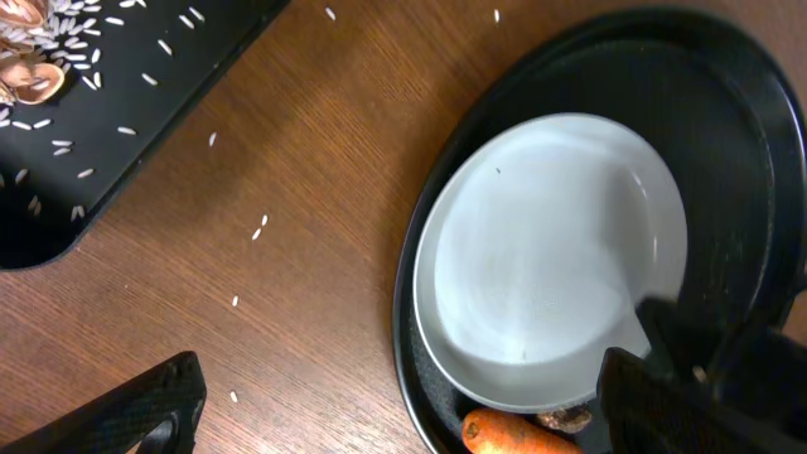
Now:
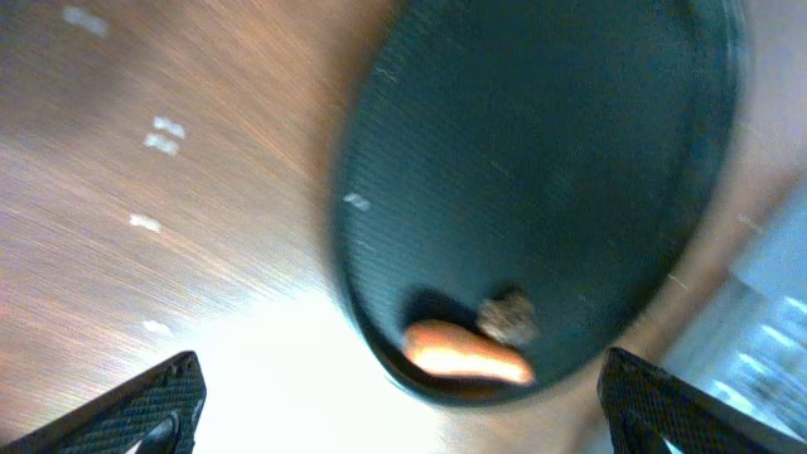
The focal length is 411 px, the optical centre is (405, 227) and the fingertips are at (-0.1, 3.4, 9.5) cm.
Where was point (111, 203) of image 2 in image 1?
[211, 285]
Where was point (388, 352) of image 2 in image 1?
[441, 434]
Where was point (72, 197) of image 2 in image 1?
[183, 280]
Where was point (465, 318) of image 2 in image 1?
[525, 413]
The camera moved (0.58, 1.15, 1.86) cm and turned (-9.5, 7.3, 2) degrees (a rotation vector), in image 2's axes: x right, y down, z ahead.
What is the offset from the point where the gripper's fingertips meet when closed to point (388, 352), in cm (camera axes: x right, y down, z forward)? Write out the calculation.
Match in image 1: (441, 434)
Lens distortion: small
Without the rotation = (441, 434) rotated by (9.5, -7.3, -2) degrees = (393, 353)
Disparity in x = 393 - 388 = 5 px, too small to triangulate
Depth by eye ~ 27.2 cm
Right of the camera = (x - centre x) * depth / focal length = (388 - 405) * 27.2 / 411 = -1.1 cm
Down from the camera = (y - centre y) * depth / focal length = (352 - 227) * 27.2 / 411 = 8.3 cm
From the fingertips = (right, down, depth) - fingertips = (-1.1, 8.3, 27.2) - (-0.1, 3.4, 9.5) = (-1.0, 4.9, 17.7) cm
Would closing now pinch that exact spot? no
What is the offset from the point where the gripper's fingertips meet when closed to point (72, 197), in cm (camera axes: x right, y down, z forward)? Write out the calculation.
Match in image 1: (183, 280)
Lens distortion: small
Without the rotation = (183, 280) rotated by (9.5, -7.3, -2) degrees = (114, 222)
Disparity in x = 114 - 72 = 42 px
Pixels from centre = 114 - 405 = -291 px
Depth = (focal length * move right - pixels from centre * move ahead) / disparity = (411 * 0.58 - (-291) * 1.86) / 42 = (238.38 - (-541.26)) / 42 = 779.64 / 42 = 18.6 cm
Right of the camera ~ -15.3 cm
Down from the camera ~ -1.4 cm
From the fingertips = (right, down, depth) - fingertips = (-15.3, -1.4, 18.6) - (-0.1, 3.4, 9.5) = (-15.2, -4.8, 9.1) cm
Would closing now pinch that exact spot? no
